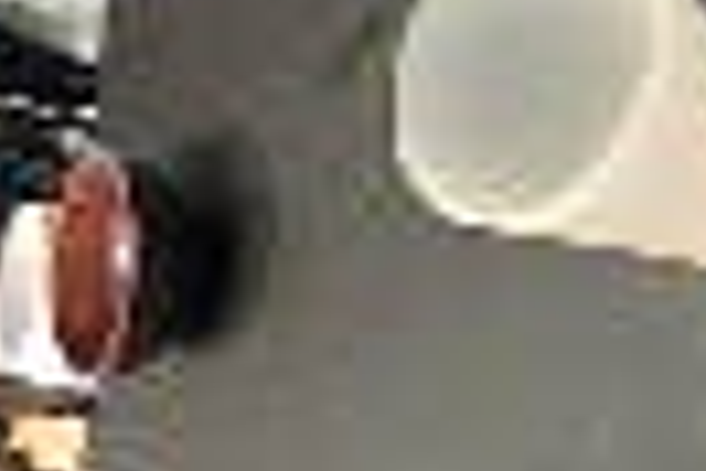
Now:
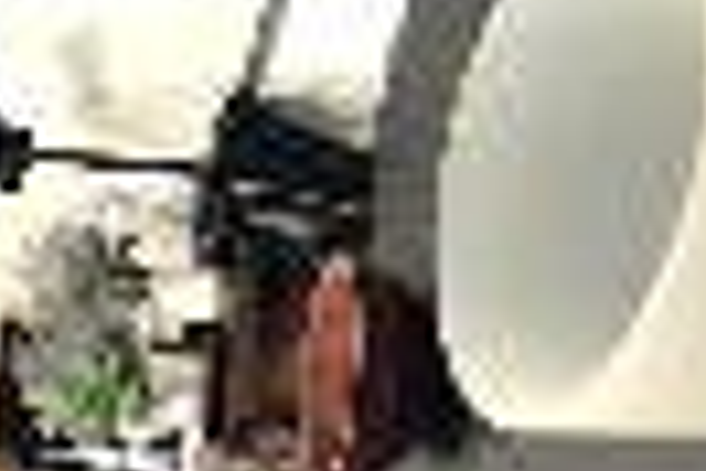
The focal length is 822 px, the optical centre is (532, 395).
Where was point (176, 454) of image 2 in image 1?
out of view
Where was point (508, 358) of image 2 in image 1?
[459, 193]
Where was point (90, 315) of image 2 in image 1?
out of view
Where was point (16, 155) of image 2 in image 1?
out of view
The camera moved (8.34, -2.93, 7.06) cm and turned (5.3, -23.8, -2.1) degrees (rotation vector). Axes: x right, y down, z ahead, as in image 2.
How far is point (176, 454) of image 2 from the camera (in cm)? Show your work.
Same point in image 1: out of view, so can't triangulate
Depth ≈ 157.2 cm
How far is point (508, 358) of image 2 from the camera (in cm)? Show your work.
Same point in image 1: (459, 193)
Lens distortion: small
Without the rotation = (459, 193) rotated by (-5.3, 23.8, 2.1) degrees = (815, 268)
Disparity in x = 815 - 508 = 307 px
Pixels from centre = 815 - 532 = 283 px
Depth = (focal length * move right - pixels from centre * move ahead) / disparity = (822 * 8.34 - 283 * 7.06) / 307 = (6855.48 - 1997.98) / 307 = 4857.5 / 307 = 15.8 cm
